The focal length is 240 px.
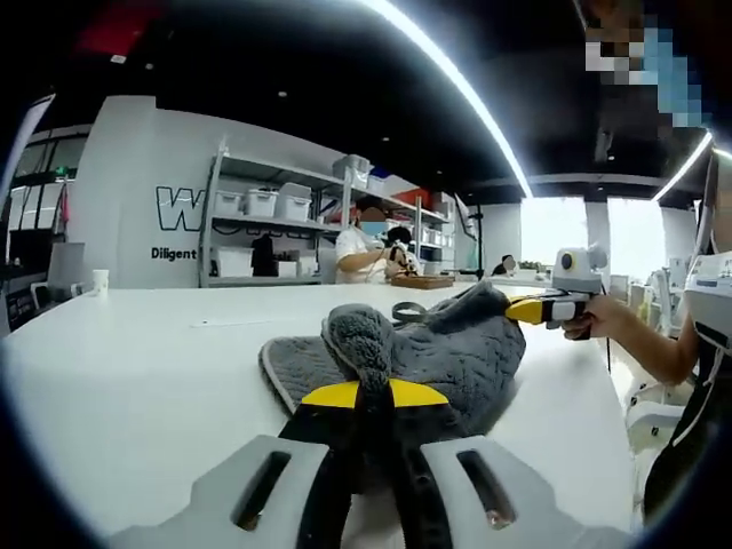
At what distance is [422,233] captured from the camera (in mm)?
4046

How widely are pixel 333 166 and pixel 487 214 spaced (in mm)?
4108

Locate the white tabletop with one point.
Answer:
[137,366]

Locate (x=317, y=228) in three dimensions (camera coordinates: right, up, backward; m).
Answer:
(-0.573, 0.505, -2.542)

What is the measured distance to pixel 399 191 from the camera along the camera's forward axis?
177.39 inches

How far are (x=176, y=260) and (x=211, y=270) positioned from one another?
1.556ft

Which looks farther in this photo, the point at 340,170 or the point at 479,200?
the point at 479,200

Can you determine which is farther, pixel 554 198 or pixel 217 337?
pixel 554 198

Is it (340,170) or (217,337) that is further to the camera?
(340,170)

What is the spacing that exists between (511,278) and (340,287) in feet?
9.713

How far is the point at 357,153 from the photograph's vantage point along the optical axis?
3.529 m

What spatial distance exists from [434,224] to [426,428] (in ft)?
16.807

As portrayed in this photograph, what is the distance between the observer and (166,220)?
5.924ft

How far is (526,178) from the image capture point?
3.766m

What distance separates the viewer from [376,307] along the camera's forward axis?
690 mm

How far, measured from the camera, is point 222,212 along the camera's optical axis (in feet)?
6.247

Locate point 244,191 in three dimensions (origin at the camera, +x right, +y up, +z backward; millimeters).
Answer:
(-1441, 952, -2379)

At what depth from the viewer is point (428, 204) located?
5.045 m
